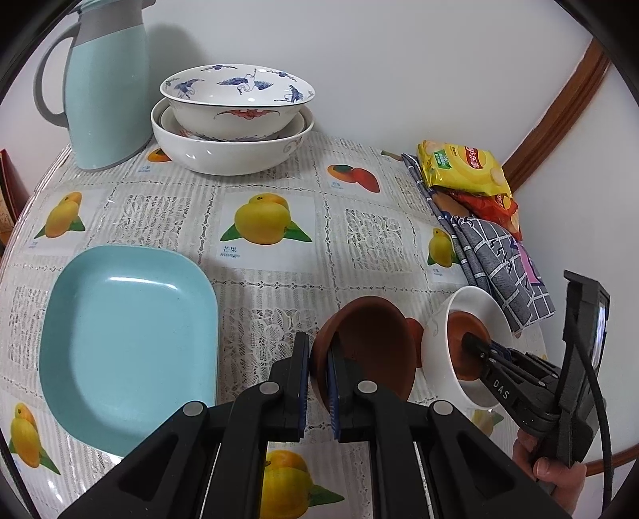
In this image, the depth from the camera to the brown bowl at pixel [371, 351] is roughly 13.0 cm.
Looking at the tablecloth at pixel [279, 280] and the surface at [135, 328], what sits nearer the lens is the surface at [135, 328].
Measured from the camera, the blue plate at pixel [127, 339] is 13.4 cm away.
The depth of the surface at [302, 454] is 14.8 cm.
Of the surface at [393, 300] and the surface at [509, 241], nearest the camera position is the surface at [393, 300].
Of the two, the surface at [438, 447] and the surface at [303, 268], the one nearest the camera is the surface at [438, 447].
